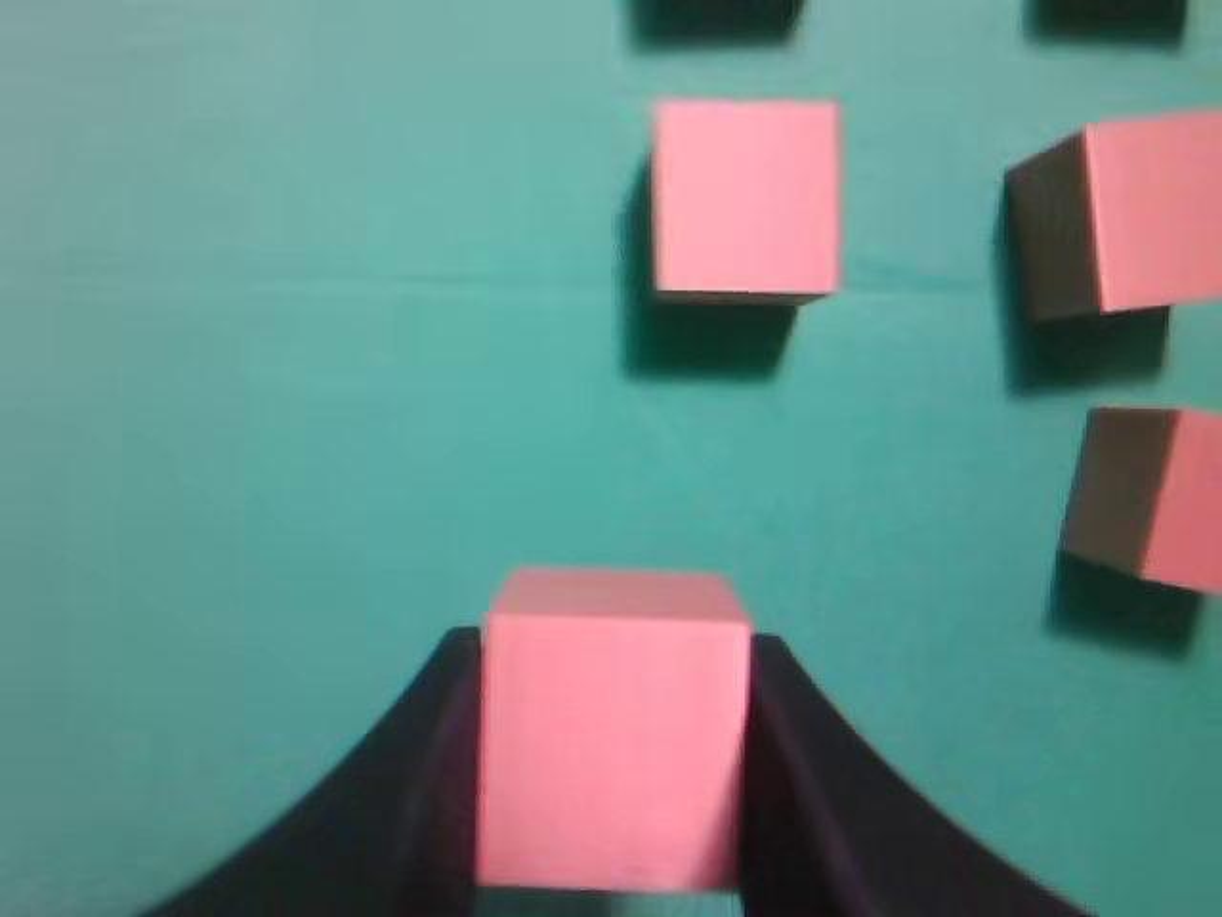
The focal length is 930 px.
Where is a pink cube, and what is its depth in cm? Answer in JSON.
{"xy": [613, 715], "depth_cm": 10.2}
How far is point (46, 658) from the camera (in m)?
0.18
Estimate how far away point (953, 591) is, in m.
0.18
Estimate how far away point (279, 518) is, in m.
0.18
